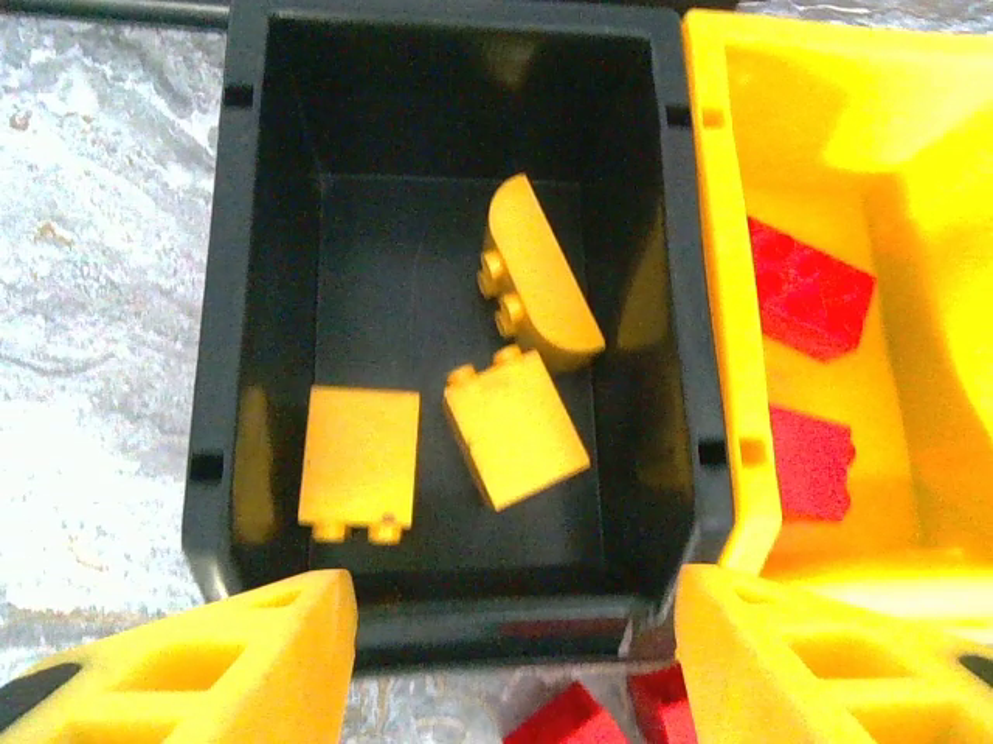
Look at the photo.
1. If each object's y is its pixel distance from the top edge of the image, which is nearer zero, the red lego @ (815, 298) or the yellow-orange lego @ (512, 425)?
The red lego.
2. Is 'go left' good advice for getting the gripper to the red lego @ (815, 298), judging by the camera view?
No.
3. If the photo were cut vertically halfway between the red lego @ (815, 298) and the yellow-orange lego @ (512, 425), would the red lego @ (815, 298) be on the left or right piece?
Right.
